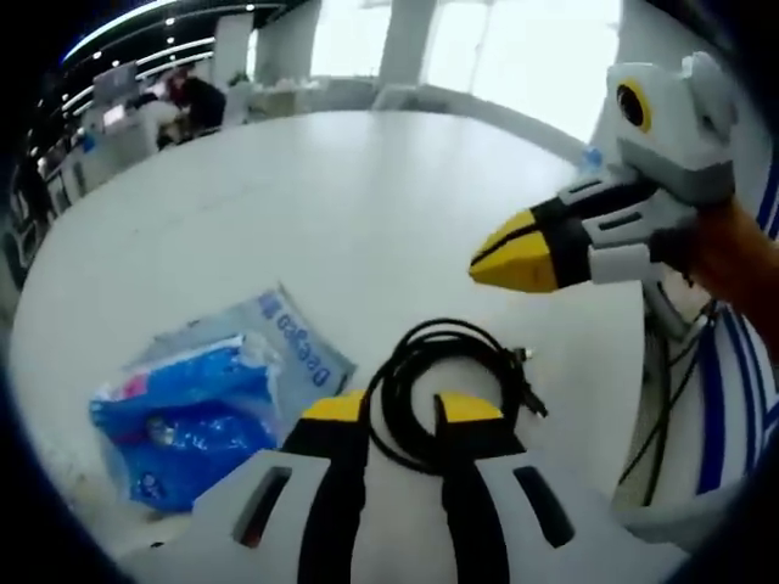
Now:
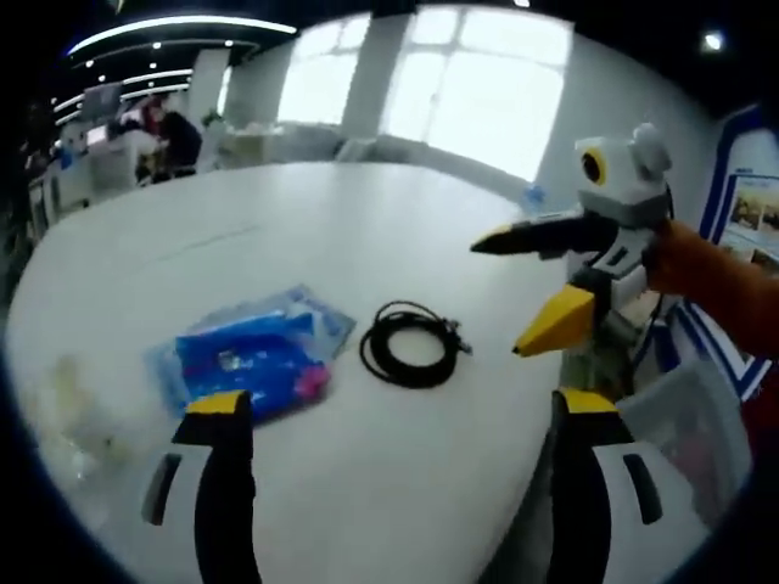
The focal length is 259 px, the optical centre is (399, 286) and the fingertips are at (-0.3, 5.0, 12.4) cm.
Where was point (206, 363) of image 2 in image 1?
[134, 434]
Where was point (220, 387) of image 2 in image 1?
[157, 467]
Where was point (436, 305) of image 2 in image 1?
[491, 323]
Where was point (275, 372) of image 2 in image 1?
[218, 458]
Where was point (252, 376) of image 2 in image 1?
[187, 463]
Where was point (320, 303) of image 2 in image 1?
[302, 324]
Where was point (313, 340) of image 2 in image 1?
[270, 408]
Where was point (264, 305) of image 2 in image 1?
[225, 323]
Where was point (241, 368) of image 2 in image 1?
[175, 447]
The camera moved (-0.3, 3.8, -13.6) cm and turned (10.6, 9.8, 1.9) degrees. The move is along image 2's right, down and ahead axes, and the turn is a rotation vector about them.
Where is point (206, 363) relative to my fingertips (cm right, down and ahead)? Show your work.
Same point in image 1: (134, 434)
Lens distortion: too large to triangulate
Depth by eye: about 15.9 cm
Right of the camera: about -15.5 cm
Down from the camera: about 6.2 cm
Offset = (right, down, depth) - fingertips = (-15.5, 6.2, 15.9) - (-0.3, 5.0, 12.4) = (-15.2, 1.2, 3.5) cm
Is that point where the fingertips would close? no
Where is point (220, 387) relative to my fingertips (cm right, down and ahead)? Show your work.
Same point in image 1: (157, 467)
Lens distortion: too large to triangulate
Depth by eye: about 15.9 cm
Right of the camera: about -14.3 cm
Down from the camera: about 8.1 cm
Offset = (right, down, depth) - fingertips = (-14.3, 8.1, 15.9) - (-0.3, 5.0, 12.4) = (-14.0, 3.1, 3.5) cm
Is that point where the fingertips would close? no
